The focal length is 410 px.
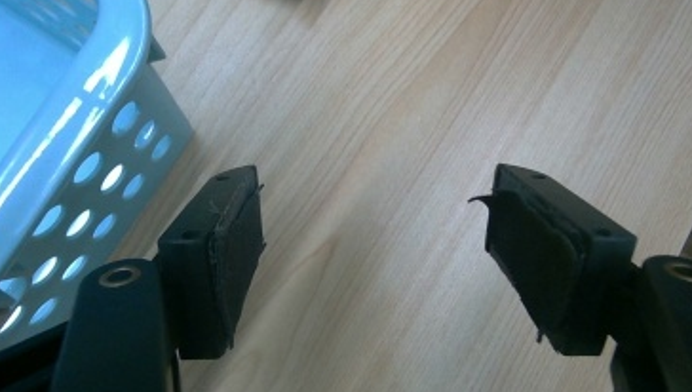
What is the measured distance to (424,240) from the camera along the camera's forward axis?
0.16m

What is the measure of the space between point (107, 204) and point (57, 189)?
5.0cm

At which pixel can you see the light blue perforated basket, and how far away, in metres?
(67, 118), 0.074 metres

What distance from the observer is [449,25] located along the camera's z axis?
0.573 ft

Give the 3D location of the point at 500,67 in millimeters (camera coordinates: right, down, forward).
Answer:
(65, -54, 174)

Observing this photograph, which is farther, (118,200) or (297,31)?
(297,31)

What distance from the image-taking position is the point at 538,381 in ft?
0.52

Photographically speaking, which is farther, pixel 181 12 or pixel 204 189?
pixel 181 12

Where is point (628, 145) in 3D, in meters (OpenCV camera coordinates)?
(0.121, -0.022, 0.175)

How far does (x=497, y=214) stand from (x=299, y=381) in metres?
0.10

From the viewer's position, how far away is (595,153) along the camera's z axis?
0.568 ft

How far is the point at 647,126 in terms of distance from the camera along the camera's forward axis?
177mm

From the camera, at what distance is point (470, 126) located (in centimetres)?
16.9

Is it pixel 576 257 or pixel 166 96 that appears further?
pixel 166 96

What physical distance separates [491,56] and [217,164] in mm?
121

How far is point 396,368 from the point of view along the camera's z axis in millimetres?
153

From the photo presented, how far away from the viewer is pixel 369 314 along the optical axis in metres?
0.15

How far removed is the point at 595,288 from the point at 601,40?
152 mm
